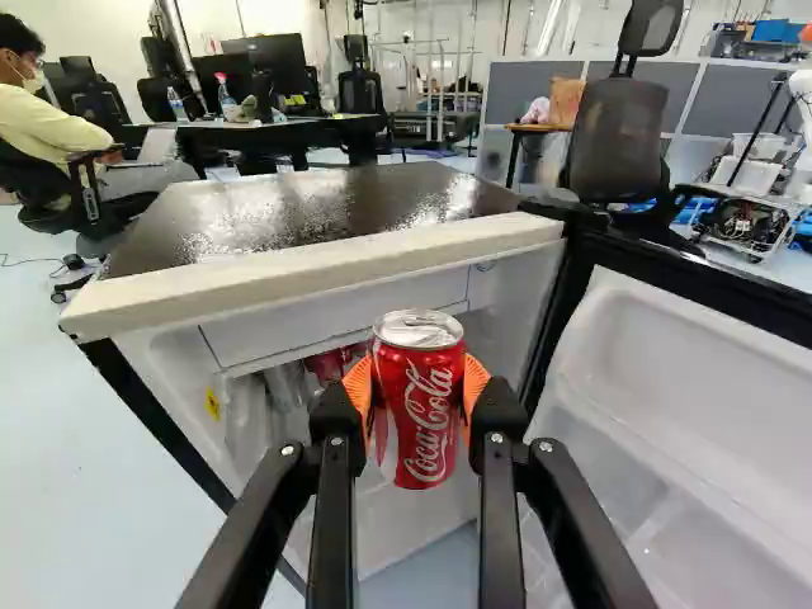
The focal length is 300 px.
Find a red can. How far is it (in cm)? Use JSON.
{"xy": [419, 348], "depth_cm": 16.1}
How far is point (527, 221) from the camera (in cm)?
33.1
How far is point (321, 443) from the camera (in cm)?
12.5
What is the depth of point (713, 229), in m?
2.26
